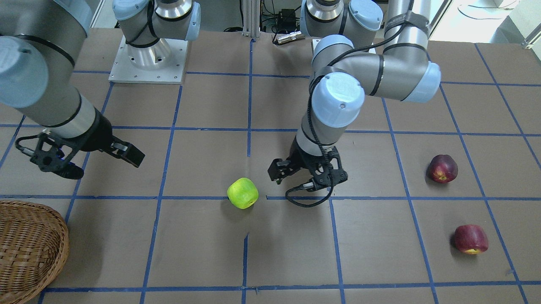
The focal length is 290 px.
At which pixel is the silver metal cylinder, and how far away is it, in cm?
(292, 36), 118.6 cm
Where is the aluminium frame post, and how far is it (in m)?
(250, 12), 1.099 m
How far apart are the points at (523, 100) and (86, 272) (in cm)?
152.1
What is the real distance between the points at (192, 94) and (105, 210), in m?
0.46
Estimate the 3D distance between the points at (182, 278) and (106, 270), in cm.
19.1
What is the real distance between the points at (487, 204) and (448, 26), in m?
2.19
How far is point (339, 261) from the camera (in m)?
0.78
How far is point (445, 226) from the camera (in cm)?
83.9
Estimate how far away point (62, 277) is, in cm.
72.3
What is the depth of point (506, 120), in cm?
104.0
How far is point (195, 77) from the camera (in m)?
1.07
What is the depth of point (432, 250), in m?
0.80
